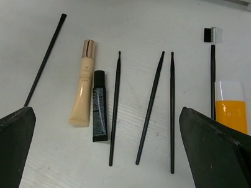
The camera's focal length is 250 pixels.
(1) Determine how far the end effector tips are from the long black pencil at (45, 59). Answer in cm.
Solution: Estimated at 25.2 cm.
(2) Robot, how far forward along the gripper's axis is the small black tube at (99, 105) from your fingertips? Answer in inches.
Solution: 4.1 in in the pointing direction.
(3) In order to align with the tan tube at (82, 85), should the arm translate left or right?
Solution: Left.
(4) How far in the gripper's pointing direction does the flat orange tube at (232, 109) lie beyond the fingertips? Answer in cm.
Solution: 8.5 cm from the fingertips.
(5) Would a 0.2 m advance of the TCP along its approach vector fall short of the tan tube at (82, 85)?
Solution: No.
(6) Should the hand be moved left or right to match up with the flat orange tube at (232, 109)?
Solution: The answer is right.
